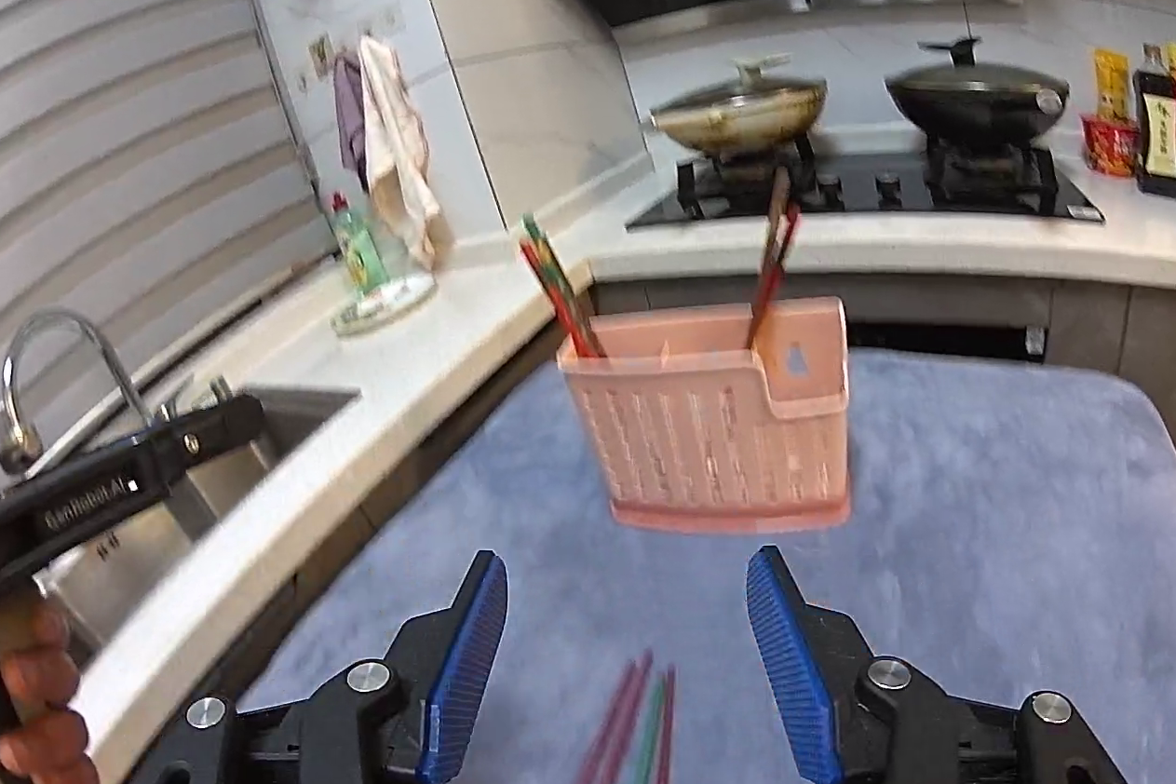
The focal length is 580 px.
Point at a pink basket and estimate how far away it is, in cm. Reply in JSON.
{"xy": [708, 432], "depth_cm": 37.4}
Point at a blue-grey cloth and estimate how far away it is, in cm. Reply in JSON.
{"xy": [1023, 542], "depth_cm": 32.8}
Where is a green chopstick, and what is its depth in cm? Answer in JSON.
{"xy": [656, 706], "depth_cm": 31.7}
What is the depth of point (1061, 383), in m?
0.440
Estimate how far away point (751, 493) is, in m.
0.397
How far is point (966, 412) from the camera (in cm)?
45.1
